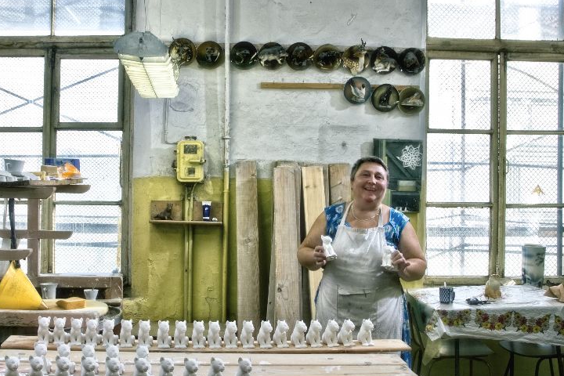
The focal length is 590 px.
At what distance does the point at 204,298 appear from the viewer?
4.84m

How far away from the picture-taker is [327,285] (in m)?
3.76

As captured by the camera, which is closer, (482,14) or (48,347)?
(48,347)

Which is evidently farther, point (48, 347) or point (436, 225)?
point (436, 225)

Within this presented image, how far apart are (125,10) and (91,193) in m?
1.64

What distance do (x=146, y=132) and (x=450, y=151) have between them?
8.99 feet

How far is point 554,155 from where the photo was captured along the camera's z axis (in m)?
5.73

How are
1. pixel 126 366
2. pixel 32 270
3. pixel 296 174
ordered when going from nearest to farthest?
pixel 126 366, pixel 32 270, pixel 296 174

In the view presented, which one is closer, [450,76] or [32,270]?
[32,270]

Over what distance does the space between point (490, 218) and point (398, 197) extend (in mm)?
1150

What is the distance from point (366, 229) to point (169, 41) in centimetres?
231

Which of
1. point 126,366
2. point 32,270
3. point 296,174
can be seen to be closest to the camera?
point 126,366

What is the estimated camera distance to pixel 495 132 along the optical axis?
18.4 ft

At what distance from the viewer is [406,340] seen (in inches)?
146

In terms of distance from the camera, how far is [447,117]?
5553 mm

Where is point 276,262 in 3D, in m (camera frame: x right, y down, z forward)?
(-0.05, 0.58, 4.61)

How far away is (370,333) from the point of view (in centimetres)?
316

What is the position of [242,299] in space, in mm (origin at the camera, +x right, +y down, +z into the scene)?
(-316, 875, 4661)

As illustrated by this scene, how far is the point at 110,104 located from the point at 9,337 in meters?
2.59

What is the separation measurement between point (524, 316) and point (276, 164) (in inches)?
83.8

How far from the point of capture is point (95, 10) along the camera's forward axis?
5.13 meters

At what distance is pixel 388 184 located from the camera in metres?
5.05

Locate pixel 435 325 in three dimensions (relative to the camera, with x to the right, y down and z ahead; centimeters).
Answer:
(107, 97, 432)
